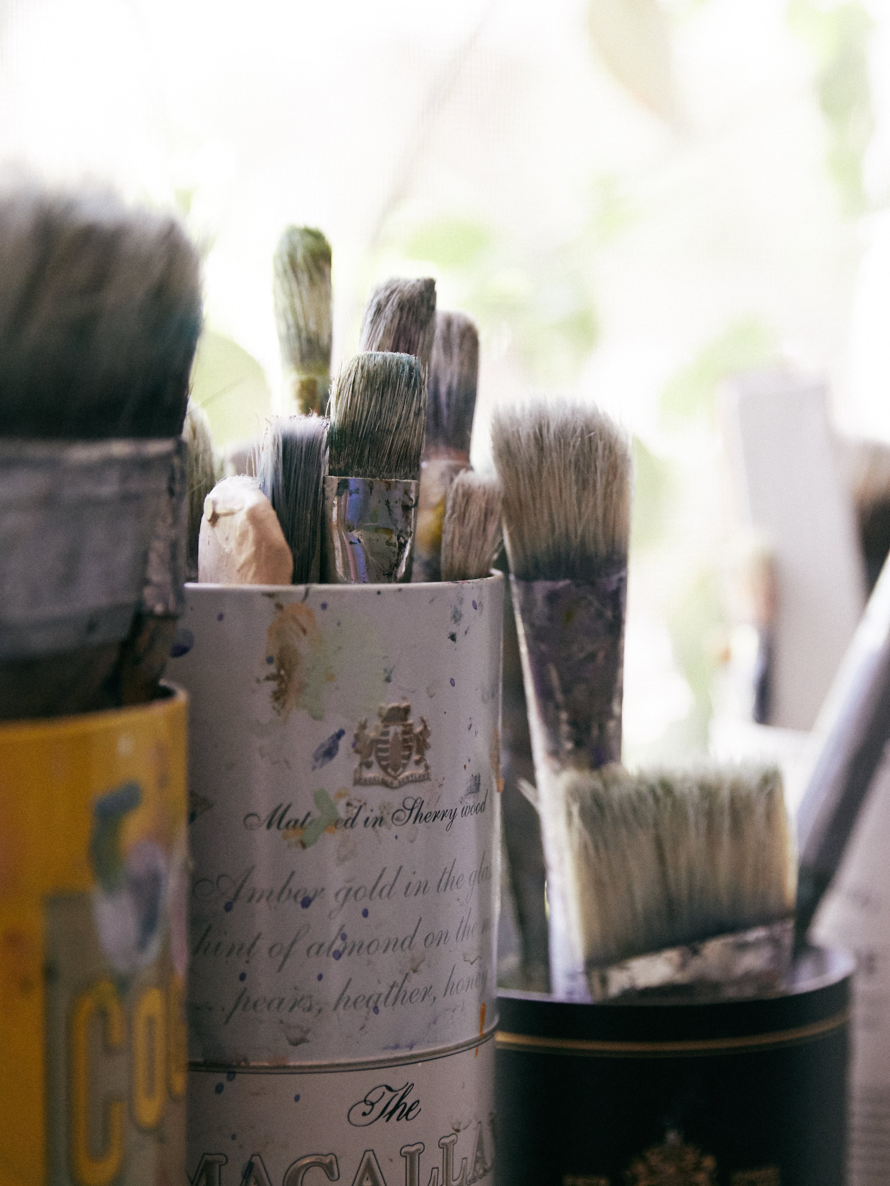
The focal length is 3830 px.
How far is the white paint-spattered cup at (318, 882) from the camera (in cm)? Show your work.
Edge pixels: (337, 584), (337, 1185)
True span ≈ 17.6 cm
Apparent span = 1185 − 584 = 601 px
Distance = focal length × true span ÷ apparent span = 3830 × 17.6 ÷ 601 = 112.2 cm
